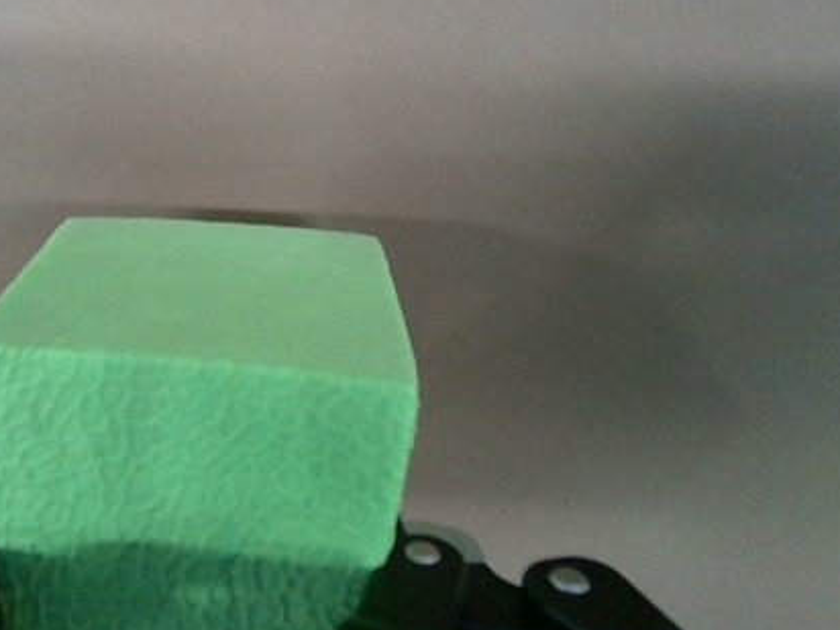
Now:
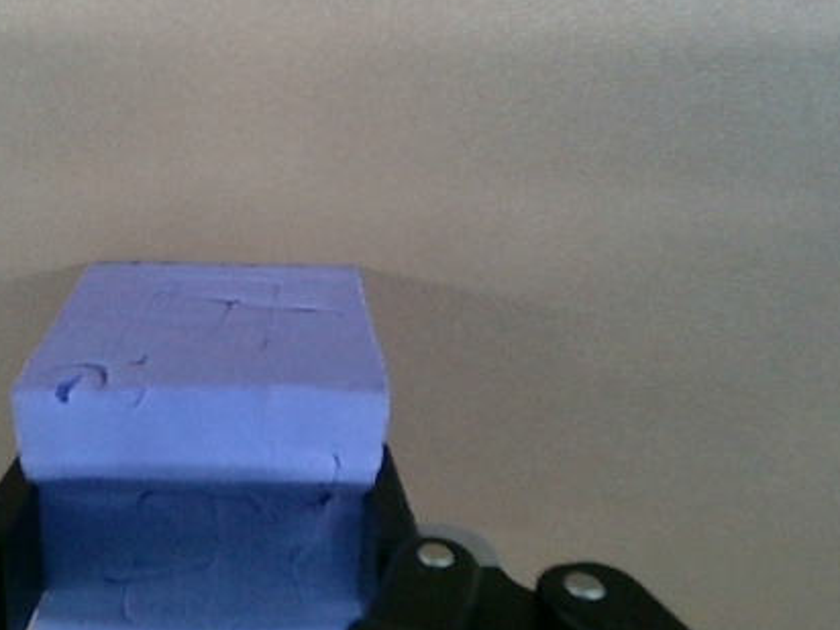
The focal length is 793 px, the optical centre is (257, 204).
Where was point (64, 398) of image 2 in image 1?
moved
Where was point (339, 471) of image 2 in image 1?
moved
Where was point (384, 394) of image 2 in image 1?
moved
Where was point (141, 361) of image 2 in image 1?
moved
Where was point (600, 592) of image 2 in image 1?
on the gripper
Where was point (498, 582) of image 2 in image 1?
on the gripper
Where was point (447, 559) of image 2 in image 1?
on the gripper
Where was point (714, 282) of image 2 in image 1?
out of view
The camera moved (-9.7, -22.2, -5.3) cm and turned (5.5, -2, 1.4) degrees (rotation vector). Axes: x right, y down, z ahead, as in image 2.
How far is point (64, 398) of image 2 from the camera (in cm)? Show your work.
Match in image 1: it moved, so can't triangulate
Depth: about 12.3 cm
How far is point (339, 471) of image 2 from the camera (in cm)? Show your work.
Match in image 1: it moved, so can't triangulate
Depth: about 12.8 cm
